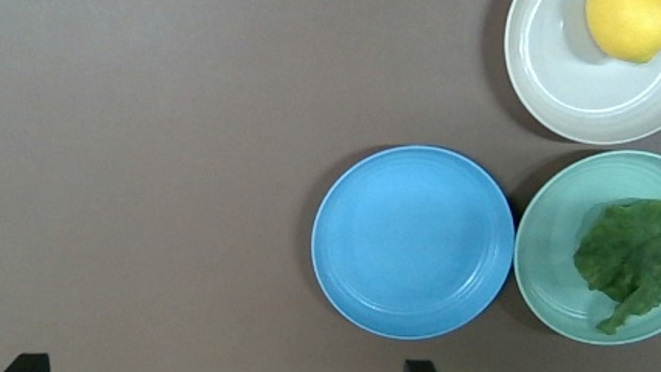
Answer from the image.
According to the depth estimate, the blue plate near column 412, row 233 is 60.0 centimetres from the camera.
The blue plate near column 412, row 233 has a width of 19.7 centimetres.
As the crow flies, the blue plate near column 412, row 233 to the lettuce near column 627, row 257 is 20.7 centimetres.
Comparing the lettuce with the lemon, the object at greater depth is the lettuce.
